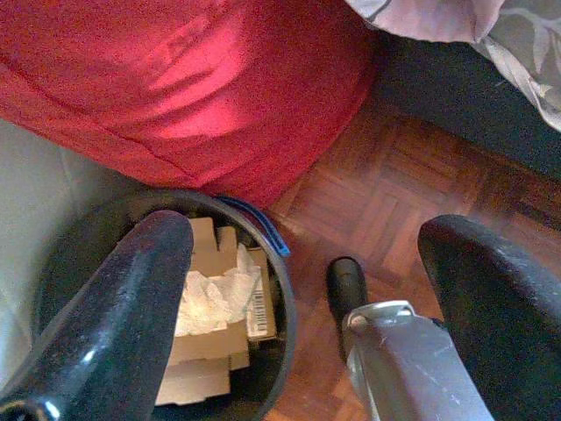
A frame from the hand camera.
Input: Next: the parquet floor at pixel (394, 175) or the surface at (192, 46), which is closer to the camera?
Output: surface at (192, 46)
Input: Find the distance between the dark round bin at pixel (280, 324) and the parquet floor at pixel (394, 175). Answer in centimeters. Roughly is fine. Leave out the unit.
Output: 36
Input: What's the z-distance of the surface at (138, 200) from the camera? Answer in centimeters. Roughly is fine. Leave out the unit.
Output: 42
